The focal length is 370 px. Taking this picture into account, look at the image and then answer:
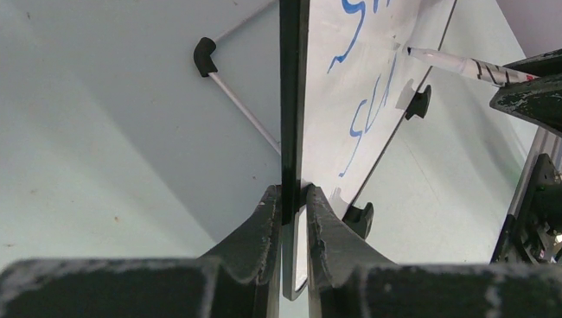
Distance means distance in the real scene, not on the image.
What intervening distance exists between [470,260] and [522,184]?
0.586 feet

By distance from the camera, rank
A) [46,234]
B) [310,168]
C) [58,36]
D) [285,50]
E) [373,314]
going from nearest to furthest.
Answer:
1. [373,314]
2. [285,50]
3. [310,168]
4. [46,234]
5. [58,36]

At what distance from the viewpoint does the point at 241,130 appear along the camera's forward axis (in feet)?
0.819

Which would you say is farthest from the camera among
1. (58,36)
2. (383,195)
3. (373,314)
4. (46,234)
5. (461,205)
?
(461,205)

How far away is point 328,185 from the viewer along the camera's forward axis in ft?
0.597

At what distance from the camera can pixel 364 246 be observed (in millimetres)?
86

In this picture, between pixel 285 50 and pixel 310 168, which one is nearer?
pixel 285 50

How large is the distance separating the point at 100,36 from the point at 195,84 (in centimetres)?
5.8

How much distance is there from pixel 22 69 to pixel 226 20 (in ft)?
0.424

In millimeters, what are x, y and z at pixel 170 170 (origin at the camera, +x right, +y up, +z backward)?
(-63, -6, -216)

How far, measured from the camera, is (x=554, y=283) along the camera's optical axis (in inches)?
1.29

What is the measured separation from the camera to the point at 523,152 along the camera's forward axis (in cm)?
51.4

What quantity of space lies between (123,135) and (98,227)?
0.050 m

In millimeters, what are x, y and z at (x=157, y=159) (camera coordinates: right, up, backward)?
(-69, 0, -213)

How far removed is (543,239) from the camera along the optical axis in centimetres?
44.8

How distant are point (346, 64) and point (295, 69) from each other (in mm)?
40

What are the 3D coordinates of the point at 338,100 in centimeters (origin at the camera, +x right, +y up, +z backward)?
(2.3, 2.3, -14.6)

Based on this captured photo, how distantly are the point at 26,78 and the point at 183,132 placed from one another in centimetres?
8.1

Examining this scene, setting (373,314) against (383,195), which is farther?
(383,195)

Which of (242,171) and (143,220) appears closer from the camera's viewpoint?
(143,220)

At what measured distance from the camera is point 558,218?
1.478ft

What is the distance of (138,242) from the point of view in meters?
0.197

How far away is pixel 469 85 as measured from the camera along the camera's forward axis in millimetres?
464
